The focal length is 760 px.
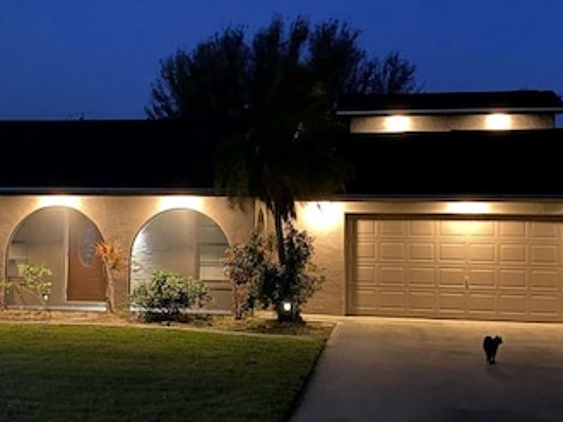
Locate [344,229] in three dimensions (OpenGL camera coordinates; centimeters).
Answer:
(126, -38, -1527)

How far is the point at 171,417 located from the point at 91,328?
6.30 metres

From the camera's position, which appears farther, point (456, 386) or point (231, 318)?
point (231, 318)

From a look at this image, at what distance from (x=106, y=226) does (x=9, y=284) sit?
2331 mm

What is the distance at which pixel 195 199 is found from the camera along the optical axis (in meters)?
15.2

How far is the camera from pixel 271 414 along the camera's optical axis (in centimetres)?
743

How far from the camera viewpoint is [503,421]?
7510mm

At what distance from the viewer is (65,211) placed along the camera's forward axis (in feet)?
56.6

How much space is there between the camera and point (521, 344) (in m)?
12.4

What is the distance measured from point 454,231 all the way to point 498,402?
7.14 meters

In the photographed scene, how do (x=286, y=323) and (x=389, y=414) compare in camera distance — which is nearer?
(x=389, y=414)

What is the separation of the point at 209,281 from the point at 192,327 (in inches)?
122

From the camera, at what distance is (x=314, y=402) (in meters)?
8.17

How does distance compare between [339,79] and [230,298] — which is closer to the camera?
[230,298]

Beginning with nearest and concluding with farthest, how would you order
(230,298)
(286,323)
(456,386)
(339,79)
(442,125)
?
(456,386)
(286,323)
(230,298)
(442,125)
(339,79)

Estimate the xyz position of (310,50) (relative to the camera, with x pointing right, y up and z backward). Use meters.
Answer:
(1.43, 8.05, -38.09)

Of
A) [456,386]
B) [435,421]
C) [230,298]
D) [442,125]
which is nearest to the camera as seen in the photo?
[435,421]

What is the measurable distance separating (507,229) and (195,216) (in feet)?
21.6

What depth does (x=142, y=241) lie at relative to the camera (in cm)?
1687

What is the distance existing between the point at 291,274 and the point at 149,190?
3.39 m

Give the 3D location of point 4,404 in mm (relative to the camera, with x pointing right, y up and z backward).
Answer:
(-2843, -1983, -7627)

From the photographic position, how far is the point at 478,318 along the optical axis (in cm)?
1505

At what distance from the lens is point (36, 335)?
1227 cm
